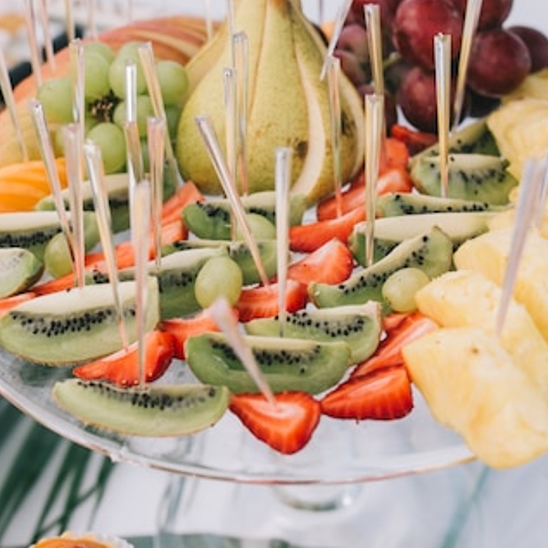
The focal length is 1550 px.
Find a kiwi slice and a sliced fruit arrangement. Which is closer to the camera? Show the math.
Kiwi slice: at (142, 407), depth ~ 55.1 cm
Sliced fruit arrangement: at (331, 267), depth ~ 61.1 cm
Compare the depths: 55.1 < 61.1
Answer: kiwi slice
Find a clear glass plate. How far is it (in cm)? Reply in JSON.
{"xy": [329, 439], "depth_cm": 54.9}
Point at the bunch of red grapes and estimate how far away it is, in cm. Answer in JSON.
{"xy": [429, 18], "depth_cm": 67.7}
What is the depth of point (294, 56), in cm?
66.7
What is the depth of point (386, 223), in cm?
62.0
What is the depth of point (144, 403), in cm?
55.3
